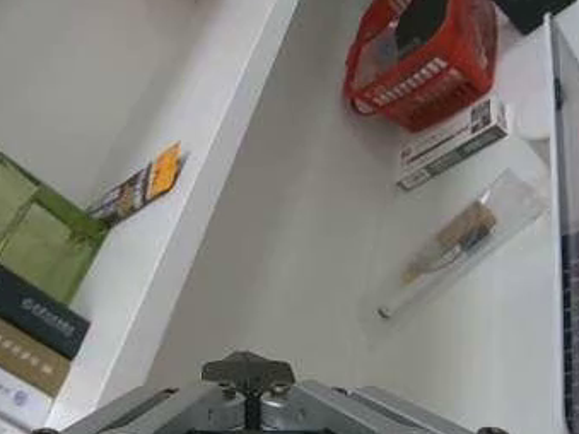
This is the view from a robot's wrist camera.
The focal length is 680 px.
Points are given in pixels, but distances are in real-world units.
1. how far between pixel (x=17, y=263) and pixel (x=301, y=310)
38.2 cm
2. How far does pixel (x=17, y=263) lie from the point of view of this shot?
39.4 cm
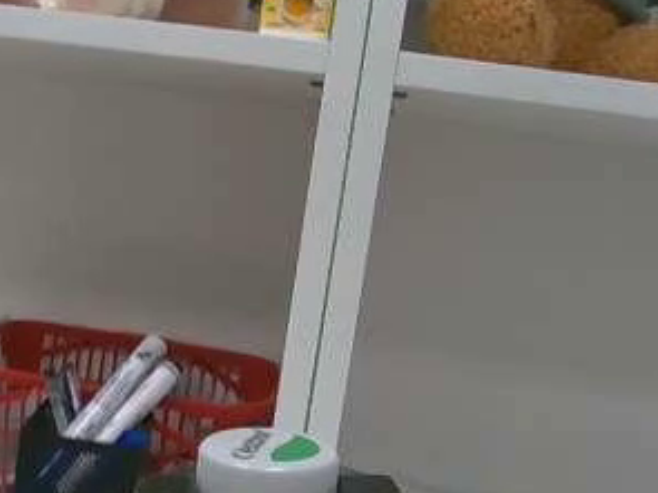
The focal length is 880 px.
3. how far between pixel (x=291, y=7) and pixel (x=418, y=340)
32.8 cm
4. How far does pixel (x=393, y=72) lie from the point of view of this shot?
48.9 cm
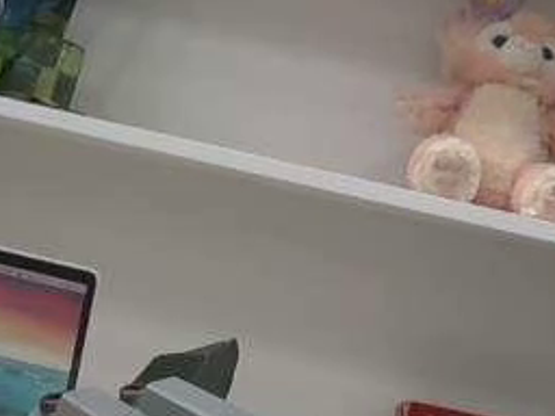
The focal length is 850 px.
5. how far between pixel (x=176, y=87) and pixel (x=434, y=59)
32.8 cm
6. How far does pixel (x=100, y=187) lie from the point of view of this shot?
110.4 cm
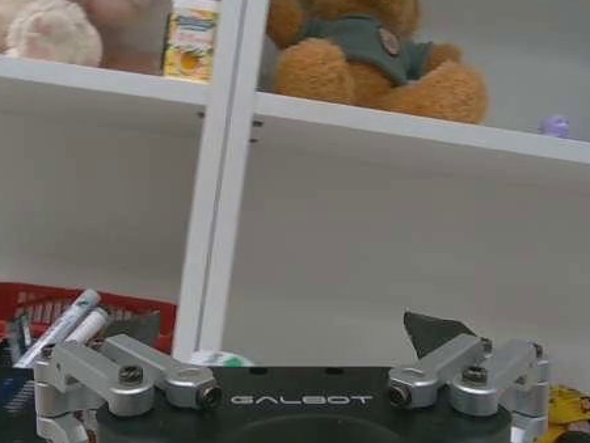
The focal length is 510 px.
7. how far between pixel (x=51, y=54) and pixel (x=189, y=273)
22.1 cm
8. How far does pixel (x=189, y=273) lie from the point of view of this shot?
41.2 cm
